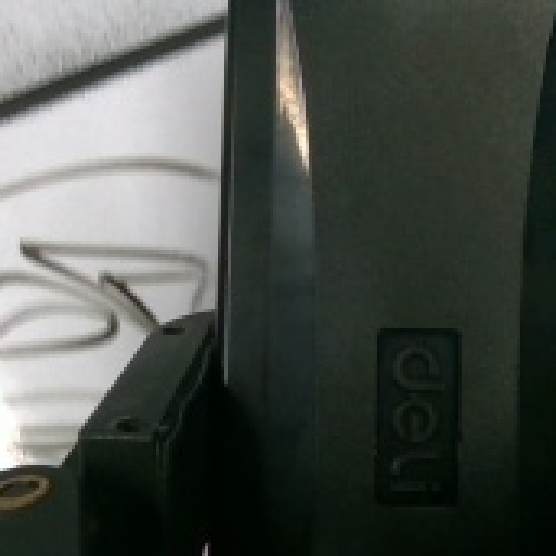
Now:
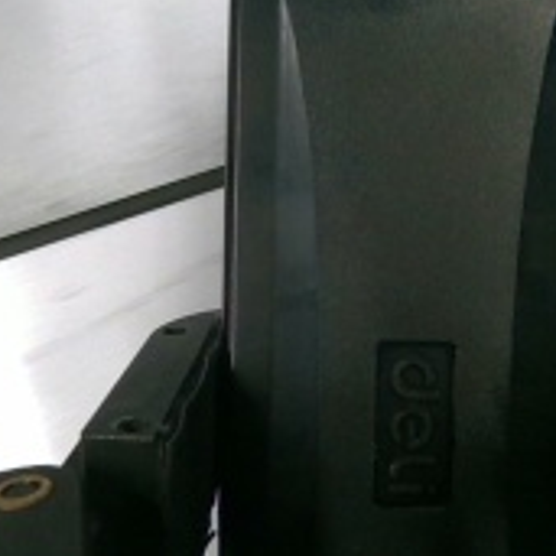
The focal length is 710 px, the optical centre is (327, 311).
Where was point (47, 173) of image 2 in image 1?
out of view
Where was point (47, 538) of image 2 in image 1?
on the gripper
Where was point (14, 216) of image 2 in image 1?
out of view
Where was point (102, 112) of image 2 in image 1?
out of view
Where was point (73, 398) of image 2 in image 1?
out of view
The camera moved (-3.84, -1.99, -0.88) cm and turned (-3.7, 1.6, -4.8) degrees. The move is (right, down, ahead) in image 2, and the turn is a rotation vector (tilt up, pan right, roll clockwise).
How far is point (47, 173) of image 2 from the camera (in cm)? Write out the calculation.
In image 1: out of view, so can't triangulate
Depth ≈ 11.8 cm
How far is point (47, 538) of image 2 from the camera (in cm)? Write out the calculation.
In image 1: it moves with the camera, so can't triangulate
Depth ≈ 5.5 cm
